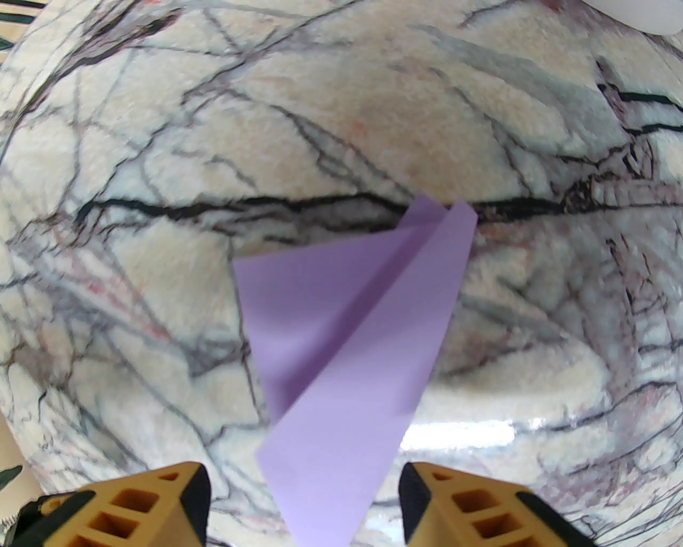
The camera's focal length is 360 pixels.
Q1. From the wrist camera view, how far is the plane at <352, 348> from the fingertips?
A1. 3.9 centimetres.

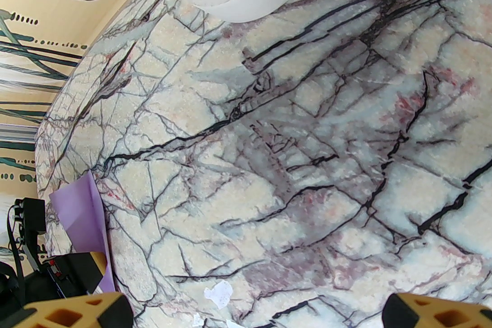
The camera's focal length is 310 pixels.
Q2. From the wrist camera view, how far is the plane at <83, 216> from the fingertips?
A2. 36.5 centimetres.

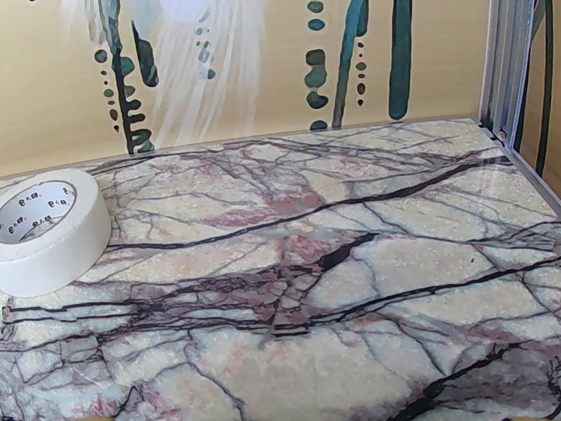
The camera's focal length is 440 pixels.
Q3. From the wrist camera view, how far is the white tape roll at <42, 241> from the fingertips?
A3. 25.2 centimetres.

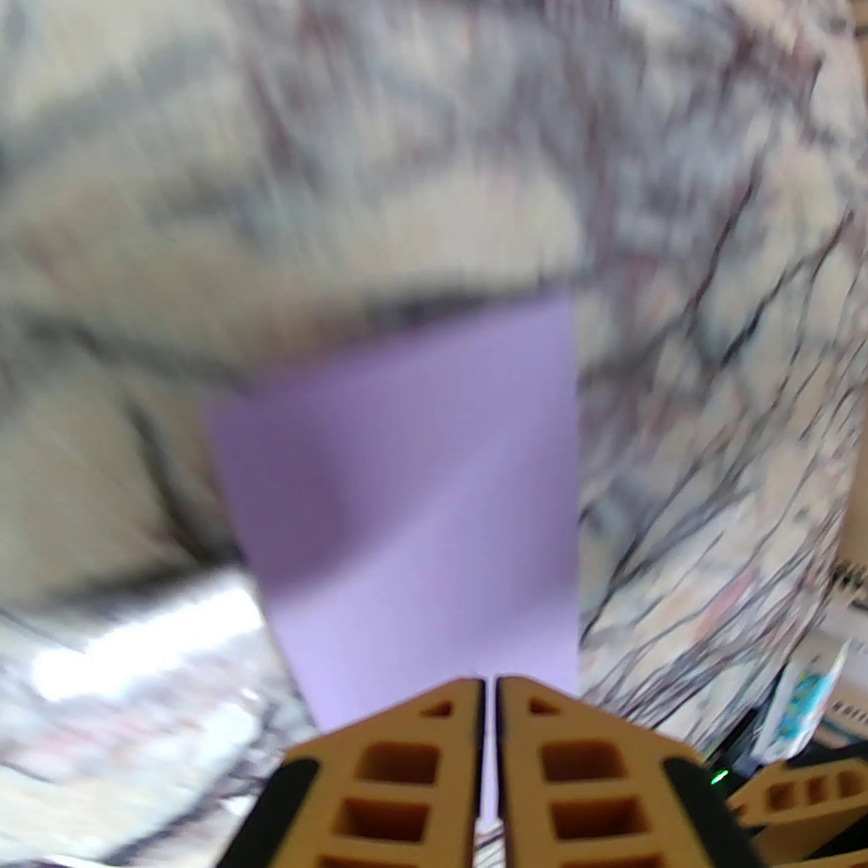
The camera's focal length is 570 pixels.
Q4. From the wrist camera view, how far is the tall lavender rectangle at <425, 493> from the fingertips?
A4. 4.9 centimetres.

